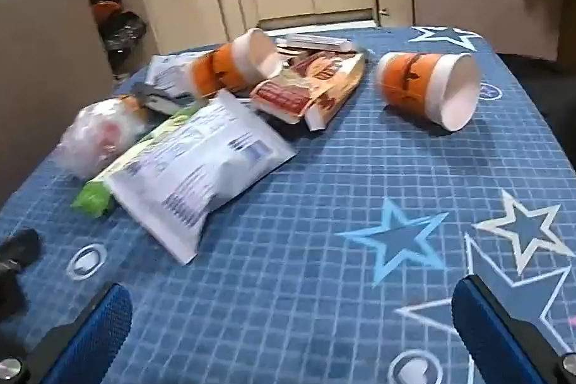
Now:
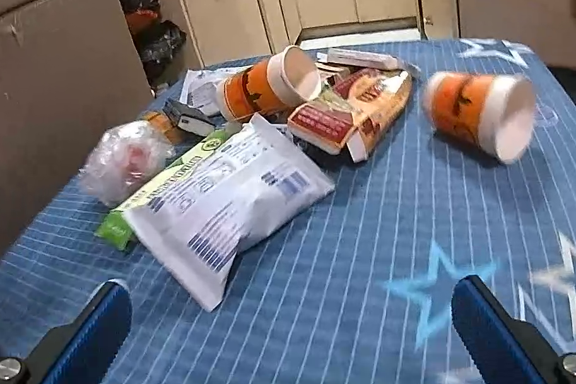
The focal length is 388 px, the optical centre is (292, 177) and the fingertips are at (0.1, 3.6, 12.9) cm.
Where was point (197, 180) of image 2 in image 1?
[171, 147]
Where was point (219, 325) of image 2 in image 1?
[194, 277]
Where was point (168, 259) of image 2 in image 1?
[145, 218]
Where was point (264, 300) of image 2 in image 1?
[234, 252]
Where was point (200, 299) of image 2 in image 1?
[176, 254]
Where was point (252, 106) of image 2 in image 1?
[217, 83]
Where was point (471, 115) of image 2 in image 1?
[418, 88]
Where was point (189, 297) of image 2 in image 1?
[165, 253]
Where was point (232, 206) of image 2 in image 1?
[203, 169]
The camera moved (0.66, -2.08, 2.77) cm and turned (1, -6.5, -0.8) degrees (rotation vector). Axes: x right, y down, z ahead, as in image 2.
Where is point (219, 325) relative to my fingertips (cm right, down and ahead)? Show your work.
Same point in image 1: (194, 277)
Lens distortion: too large to triangulate
Depth by eye ~ 22.3 cm
Right of the camera ~ -4.5 cm
Down from the camera ~ 9.1 cm
Offset = (right, down, depth) - fingertips = (-4.5, 9.1, 22.3) - (0.1, 3.6, 12.9) = (-4.6, 5.5, 9.4) cm
Between the fingers? no
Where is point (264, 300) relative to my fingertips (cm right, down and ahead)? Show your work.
Same point in image 1: (234, 252)
Lens distortion: too large to triangulate
Depth by eye ~ 23.2 cm
Right of the camera ~ -1.8 cm
Down from the camera ~ 7.6 cm
Offset = (right, down, depth) - fingertips = (-1.8, 7.6, 23.2) - (0.1, 3.6, 12.9) = (-1.9, 4.0, 10.3) cm
Between the fingers? no
